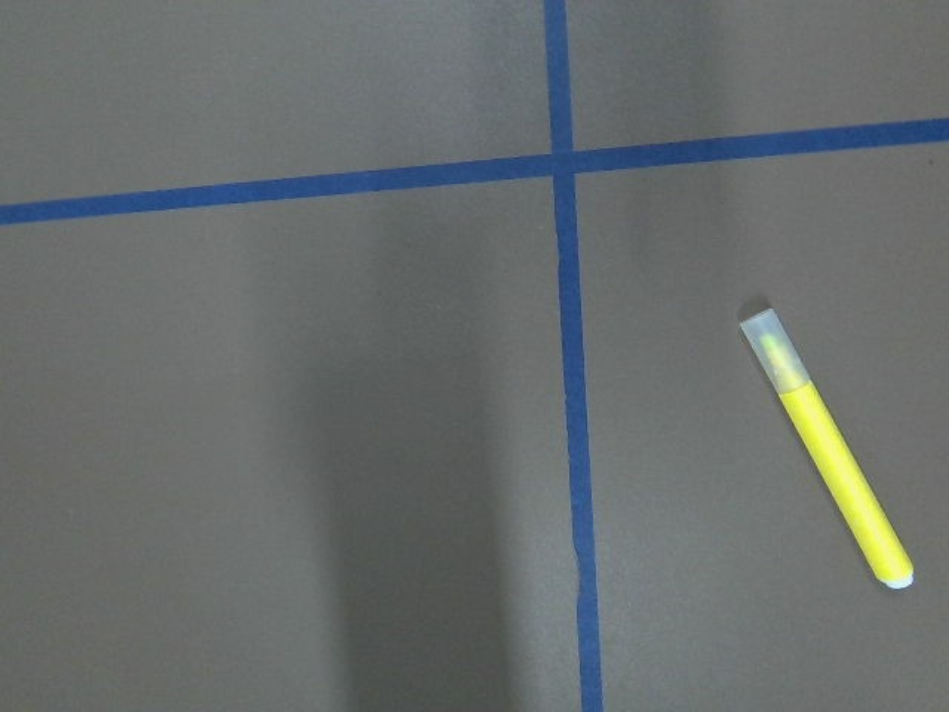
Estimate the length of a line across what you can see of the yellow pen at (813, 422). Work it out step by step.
Real span ≈ 13.6 cm
Opposite edges: (755, 314), (903, 587)
Span in pixels = √((903 - 755)² + (587 - 314)²) = 311 px
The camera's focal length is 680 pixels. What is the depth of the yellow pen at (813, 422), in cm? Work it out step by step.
Distance = focal length × real span / span in pixels = 680 × 13.6 / 311 = 29.7 cm
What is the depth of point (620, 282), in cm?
31.9
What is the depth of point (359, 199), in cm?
33.3
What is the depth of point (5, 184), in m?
0.355
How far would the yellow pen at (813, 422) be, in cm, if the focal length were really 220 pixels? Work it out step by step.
Distance = focal length × real span / span in pixels = 220 × 13.6 / 311 = 9.6 cm
